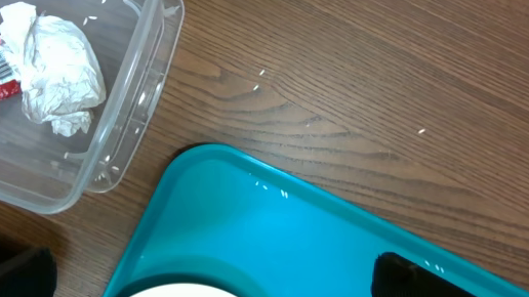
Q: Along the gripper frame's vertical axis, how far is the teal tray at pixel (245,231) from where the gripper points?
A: 13.2 cm down
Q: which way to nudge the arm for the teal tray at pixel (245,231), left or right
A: right
